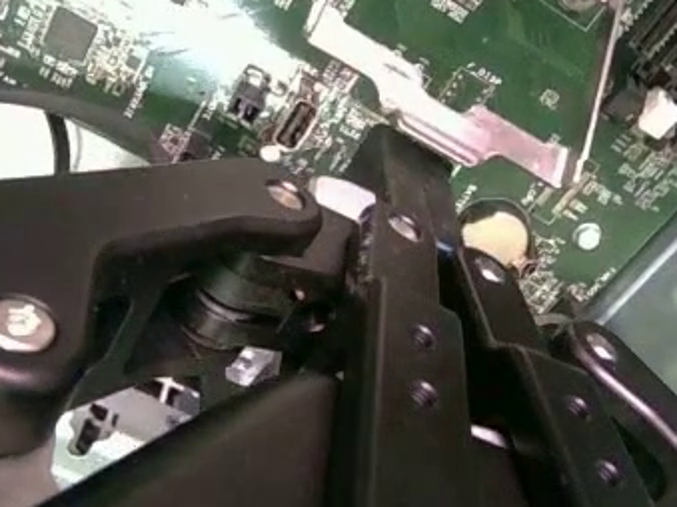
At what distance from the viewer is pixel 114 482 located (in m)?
0.068

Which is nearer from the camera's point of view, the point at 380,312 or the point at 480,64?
the point at 380,312

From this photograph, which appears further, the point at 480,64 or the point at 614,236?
the point at 614,236

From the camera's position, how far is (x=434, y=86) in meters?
0.201

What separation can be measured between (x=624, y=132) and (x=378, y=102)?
66mm

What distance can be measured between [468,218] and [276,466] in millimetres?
149

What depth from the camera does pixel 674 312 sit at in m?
0.208

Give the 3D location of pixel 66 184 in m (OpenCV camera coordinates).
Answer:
(-0.032, -0.008, 0.094)

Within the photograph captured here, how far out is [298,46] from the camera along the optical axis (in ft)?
0.642

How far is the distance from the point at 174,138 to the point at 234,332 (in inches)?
4.22

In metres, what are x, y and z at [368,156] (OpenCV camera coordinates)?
(0.006, -0.020, 0.163)

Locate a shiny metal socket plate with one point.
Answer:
(428, 112)

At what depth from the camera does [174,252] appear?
9.9cm

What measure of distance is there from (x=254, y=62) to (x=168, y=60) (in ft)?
0.071

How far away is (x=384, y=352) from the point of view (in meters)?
0.090

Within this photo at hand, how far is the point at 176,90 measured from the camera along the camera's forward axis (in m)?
0.203

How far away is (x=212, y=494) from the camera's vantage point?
0.071 m

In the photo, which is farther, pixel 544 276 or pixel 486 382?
pixel 544 276
